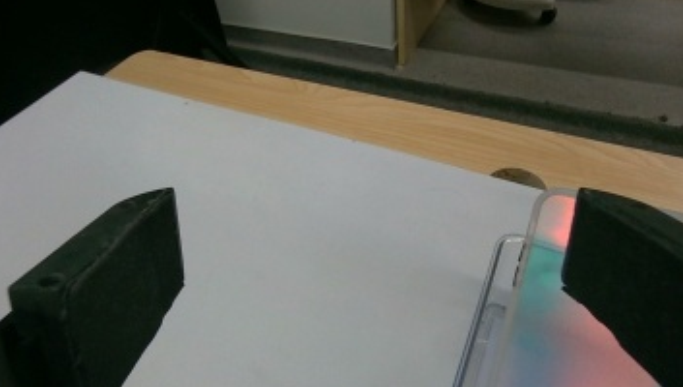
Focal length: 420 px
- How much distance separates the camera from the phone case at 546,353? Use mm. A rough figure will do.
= 207
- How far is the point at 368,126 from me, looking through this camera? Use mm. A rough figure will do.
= 440
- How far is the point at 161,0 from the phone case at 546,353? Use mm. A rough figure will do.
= 1552
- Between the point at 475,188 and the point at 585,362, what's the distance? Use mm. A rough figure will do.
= 169
